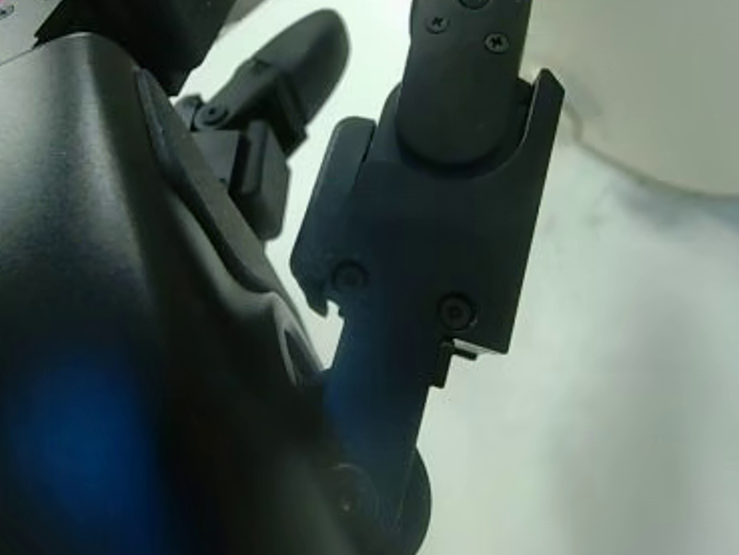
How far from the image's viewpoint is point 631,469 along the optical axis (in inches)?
6.88

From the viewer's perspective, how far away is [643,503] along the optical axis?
169mm

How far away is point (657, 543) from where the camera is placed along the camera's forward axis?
163 millimetres

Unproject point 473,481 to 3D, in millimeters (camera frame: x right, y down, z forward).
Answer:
(33, 64, 203)

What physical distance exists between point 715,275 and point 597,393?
0.161ft

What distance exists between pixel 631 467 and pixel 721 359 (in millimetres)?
38

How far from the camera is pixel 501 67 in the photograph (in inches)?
3.18

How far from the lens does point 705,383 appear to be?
173 mm

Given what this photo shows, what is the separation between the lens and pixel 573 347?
7.99 inches

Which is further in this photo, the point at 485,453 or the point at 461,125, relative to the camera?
the point at 485,453

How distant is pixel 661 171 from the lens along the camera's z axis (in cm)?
19.1

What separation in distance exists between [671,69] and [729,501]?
107 mm

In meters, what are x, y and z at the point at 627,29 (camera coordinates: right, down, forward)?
(0.065, -0.062, 0.148)

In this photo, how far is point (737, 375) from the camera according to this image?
169 mm

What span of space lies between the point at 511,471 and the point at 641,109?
0.376 feet

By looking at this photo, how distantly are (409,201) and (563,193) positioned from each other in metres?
0.17

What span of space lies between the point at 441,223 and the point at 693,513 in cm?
12.4

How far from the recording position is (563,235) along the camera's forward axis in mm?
228

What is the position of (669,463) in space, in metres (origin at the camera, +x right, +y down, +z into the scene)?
(0.078, 0.048, 0.170)
